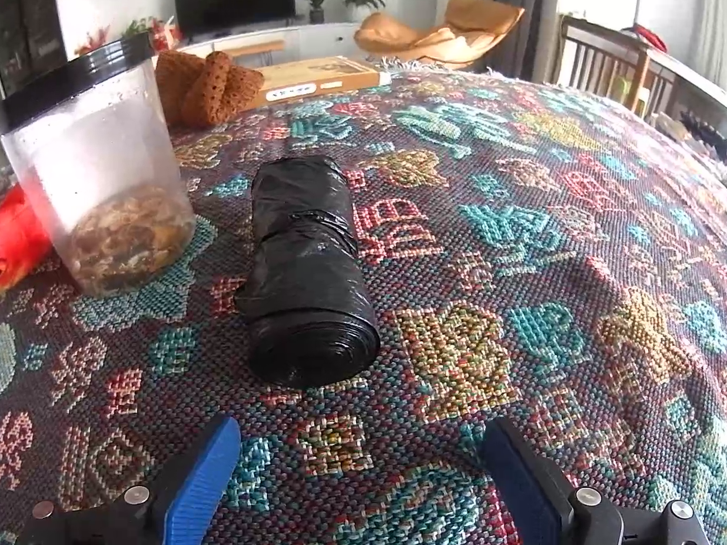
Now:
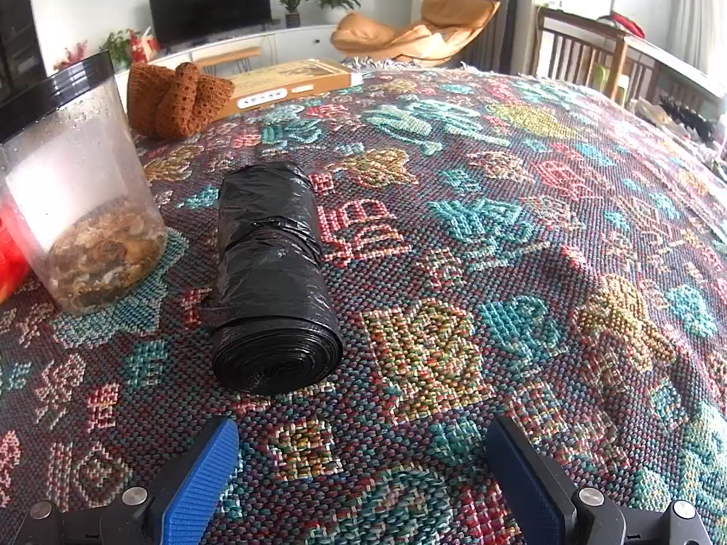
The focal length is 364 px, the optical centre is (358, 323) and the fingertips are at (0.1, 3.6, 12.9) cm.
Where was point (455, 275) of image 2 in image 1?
[485, 279]
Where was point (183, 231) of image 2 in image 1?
[212, 219]
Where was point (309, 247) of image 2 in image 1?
[347, 242]
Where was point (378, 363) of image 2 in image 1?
[411, 361]
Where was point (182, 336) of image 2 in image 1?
[210, 325]
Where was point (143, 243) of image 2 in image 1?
[171, 229]
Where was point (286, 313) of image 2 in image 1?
[329, 306]
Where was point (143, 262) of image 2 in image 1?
[171, 248]
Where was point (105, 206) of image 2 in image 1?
[131, 189]
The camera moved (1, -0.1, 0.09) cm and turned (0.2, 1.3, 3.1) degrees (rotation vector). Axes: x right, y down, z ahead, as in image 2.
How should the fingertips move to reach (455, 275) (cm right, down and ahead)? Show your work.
Same point in image 1: (485, 279)
Lens distortion: too large to triangulate
Depth ≈ 16.5 cm
Right of the camera = (x - centre x) · depth / focal length = (455 - 358) · 16.5 / 364 = 4.4 cm
Down from the camera = (y - centre y) · depth / focal length = (275 - 323) · 16.5 / 364 = -2.2 cm
From the fingertips = (right, down, depth) - fingertips = (4.4, -2.2, 16.5) - (0.1, 3.6, 12.9) = (4.3, -5.8, 3.6) cm
Between the fingers? no
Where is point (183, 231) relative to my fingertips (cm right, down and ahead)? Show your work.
Same point in image 1: (212, 219)
Lens distortion: too large to triangulate
Depth ≈ 19.5 cm
Right of the camera ≈ -10.5 cm
Down from the camera ≈ -5.5 cm
From the fingertips = (right, down, depth) - fingertips = (-10.5, -5.5, 19.5) - (0.1, 3.6, 12.9) = (-10.6, -9.1, 6.6) cm
Between the fingers? no
